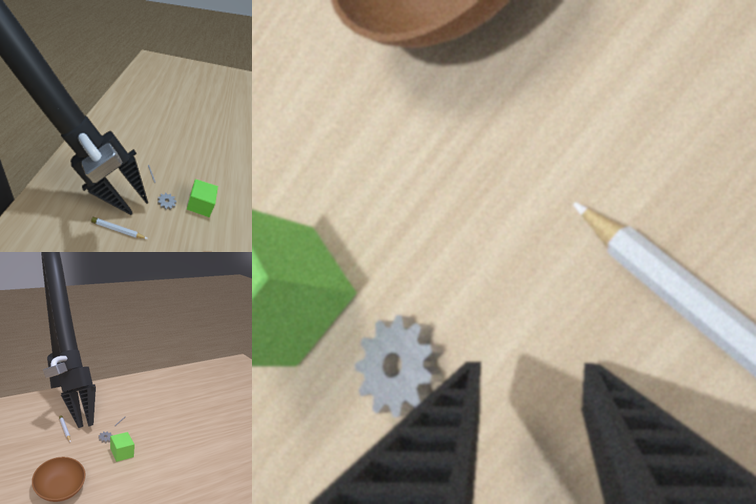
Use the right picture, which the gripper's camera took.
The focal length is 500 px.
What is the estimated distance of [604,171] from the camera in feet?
0.561

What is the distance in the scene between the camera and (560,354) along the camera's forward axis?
16.6 cm

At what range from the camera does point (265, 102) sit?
0.903ft

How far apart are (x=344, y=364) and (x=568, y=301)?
0.102 metres

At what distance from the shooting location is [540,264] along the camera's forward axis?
0.577ft

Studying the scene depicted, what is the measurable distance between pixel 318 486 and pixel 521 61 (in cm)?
18.9

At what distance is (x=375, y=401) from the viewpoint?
0.189m

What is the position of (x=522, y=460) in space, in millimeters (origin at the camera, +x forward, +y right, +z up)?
(165, 6, -69)

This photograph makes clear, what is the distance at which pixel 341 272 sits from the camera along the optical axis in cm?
21.8

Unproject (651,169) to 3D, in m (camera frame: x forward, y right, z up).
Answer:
(0.163, 0.048, 0.027)

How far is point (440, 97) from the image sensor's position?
21.4 centimetres

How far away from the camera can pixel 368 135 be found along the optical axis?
0.757 ft

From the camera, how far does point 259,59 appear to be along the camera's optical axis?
28.6cm

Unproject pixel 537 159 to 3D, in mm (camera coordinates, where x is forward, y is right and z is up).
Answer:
(185, 12, 34)
